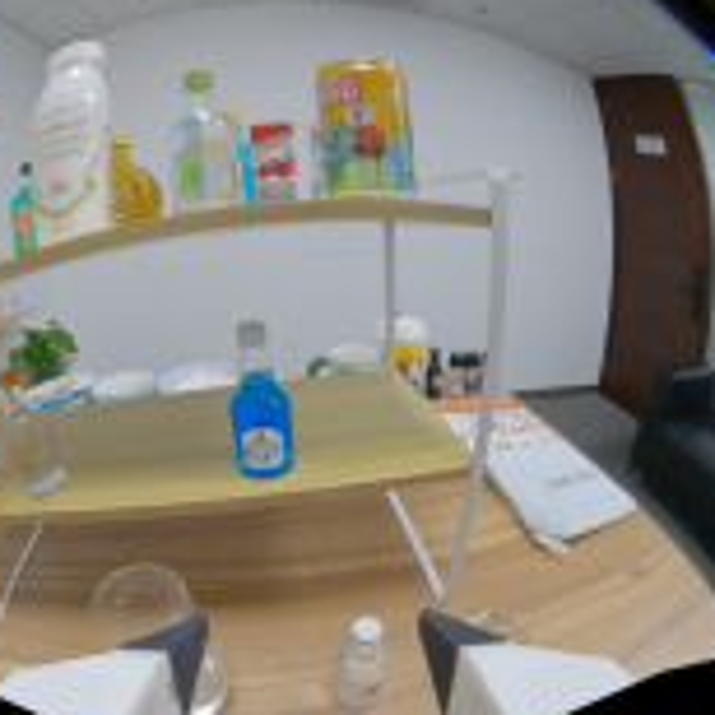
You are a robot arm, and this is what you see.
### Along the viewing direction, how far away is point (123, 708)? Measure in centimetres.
4.6cm

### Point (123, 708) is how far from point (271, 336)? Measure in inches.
81.6in

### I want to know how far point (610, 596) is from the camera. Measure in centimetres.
30.3cm

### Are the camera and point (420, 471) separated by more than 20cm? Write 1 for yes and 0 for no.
1

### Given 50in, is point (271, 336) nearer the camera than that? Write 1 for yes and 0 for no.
0

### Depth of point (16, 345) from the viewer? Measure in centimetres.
130.9cm

